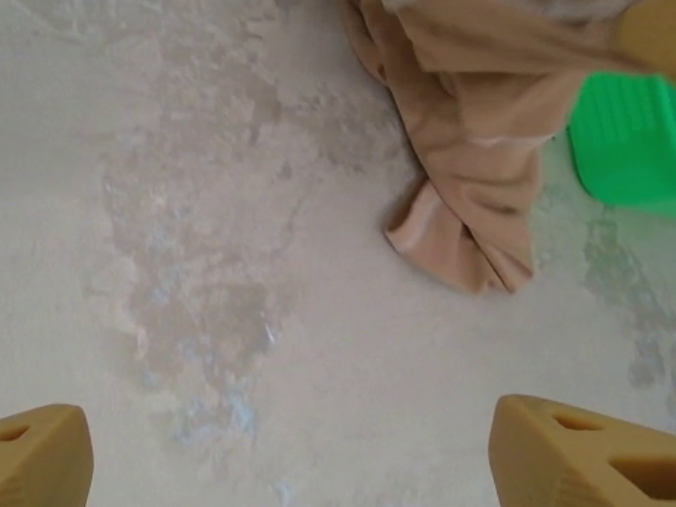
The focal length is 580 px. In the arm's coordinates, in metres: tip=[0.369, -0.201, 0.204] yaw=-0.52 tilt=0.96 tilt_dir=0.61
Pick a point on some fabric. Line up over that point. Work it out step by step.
Fabric: pixel (481, 6)
Spot straight below the gripper: (57, 433)
Offset right in the image ≈ 0.138 m
Offset up in the image ≈ 0.188 m
Image right, in the arm's axes = (cos(yaw), sin(yaw)) = (cos(-0.52), sin(-0.52)) = (0.868, -0.497)
Image up, in the arm's axes = (-sin(yaw), cos(yaw)) = (0.497, 0.868)
Move = offset right × image right + offset up × image up = 0.138 × (0.868, -0.497) + 0.188 × (0.497, 0.868) = (0.213, 0.095) m
Goal = tip + move = (0.369, -0.201) + (0.213, 0.095) = (0.582, -0.106) m
Distance to move = √(0.213² + 0.095²) = 0.233 m
Lined up before moving (within 0.02 m)? 0.233 ≥ 0.02, so no
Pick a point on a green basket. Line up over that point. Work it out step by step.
Green basket: pixel (654, 152)
Spot straight below the gripper: (57, 433)
Offset right in the image ≈ 0.382 m
Offset up in the image ≈ 0.200 m
Image right, in the arm's axes = (cos(yaw), sin(yaw)) = (cos(-0.52), sin(-0.52)) = (0.868, -0.497)
Image up, in the arm's axes = (-sin(yaw), cos(yaw)) = (0.497, 0.868)
Move = offset right × image right + offset up × image up = 0.382 × (0.868, -0.497) + 0.200 × (0.497, 0.868) = (0.431, -0.016) m
Goal = tip + move = (0.369, -0.201) + (0.431, -0.016) = (0.800, -0.217) m
Distance to move = √(0.431² + (-0.016)²) = 0.431 m
Lined up before moving (within 0.02 m)? 0.431 ≥ 0.02, so no
